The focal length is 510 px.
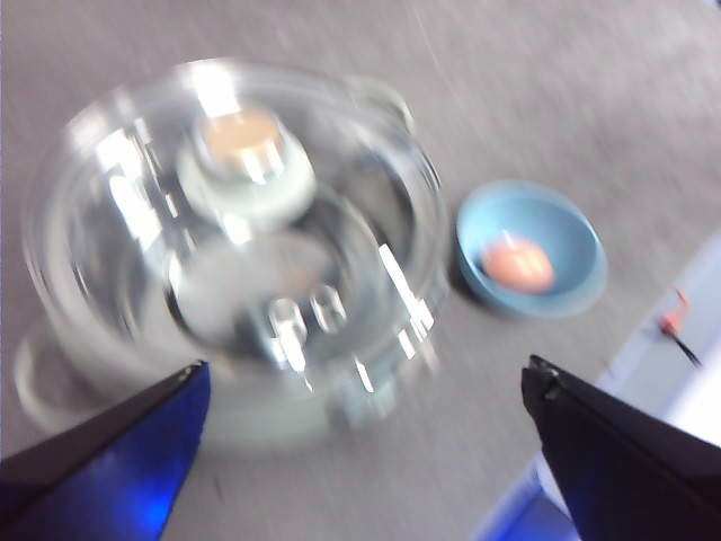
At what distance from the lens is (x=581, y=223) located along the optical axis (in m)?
0.43

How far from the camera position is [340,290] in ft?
1.34

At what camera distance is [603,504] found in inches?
2.10

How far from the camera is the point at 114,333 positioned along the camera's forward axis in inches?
10.46

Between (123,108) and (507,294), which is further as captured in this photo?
(507,294)

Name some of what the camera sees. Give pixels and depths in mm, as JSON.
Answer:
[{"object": "steamer", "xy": [242, 395], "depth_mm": 261}, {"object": "knob", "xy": [242, 158], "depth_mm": 256}, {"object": "lid", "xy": [125, 283], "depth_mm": 339}]

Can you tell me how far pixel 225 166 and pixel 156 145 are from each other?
111mm

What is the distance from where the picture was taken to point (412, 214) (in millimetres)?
351

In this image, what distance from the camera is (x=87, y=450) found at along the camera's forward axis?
0.07m

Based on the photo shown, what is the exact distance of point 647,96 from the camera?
60.8cm

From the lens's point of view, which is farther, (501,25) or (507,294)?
(501,25)

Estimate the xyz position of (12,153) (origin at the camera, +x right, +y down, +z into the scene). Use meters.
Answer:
(-0.332, -0.109, 0.478)

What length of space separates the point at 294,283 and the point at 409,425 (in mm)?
141

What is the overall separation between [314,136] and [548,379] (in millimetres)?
312

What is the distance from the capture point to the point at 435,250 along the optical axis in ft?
1.06

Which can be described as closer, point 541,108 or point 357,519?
point 357,519

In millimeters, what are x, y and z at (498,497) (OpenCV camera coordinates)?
(19, 33, 75)

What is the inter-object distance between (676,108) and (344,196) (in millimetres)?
440
